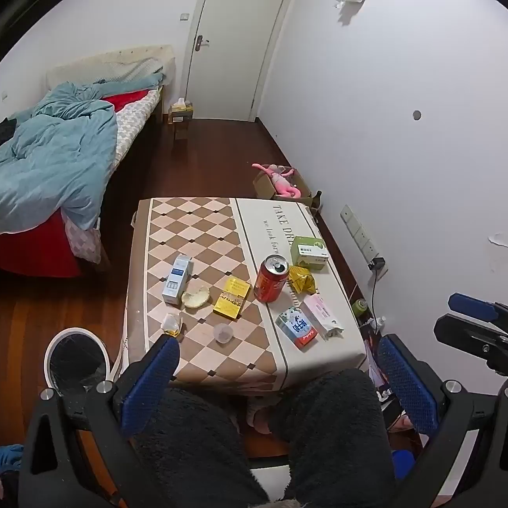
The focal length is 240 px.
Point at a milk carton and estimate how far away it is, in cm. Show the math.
Location: (297, 327)
Opposite edges: (283, 312), (310, 341)
Apparent size = √((310 − 283)² + (341 − 312)²) = 40 px
Real size ≈ 8.9 cm
Distance from the camera = focal length × real size / apparent size = 240 × 8.9 / 40 = 53.4 cm
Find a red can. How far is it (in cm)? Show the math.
Location: (272, 278)
Opposite edges: (257, 274), (285, 283)
Apparent size = √((285 − 257)² + (283 − 274)²) = 29 px
Real size ≈ 6.4 cm
Distance from the camera = focal length × real size / apparent size = 240 × 6.4 / 29 = 53.0 cm
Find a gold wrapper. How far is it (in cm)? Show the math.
Location: (303, 279)
Opposite edges: (302, 267), (302, 293)
Apparent size = 293 − 267 = 26 px
Real size ≈ 6.7 cm
Distance from the camera = focal length × real size / apparent size = 240 × 6.7 / 26 = 61.8 cm
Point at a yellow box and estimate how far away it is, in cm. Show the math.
Location: (232, 299)
Opposite edges: (221, 292), (244, 302)
Apparent size = √((244 − 221)² + (302 − 292)²) = 25 px
Real size ≈ 5.8 cm
Distance from the camera = focal length × real size / apparent size = 240 × 5.8 / 25 = 55.7 cm
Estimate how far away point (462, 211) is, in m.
0.631
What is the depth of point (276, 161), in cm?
197.7
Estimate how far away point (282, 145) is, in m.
1.942
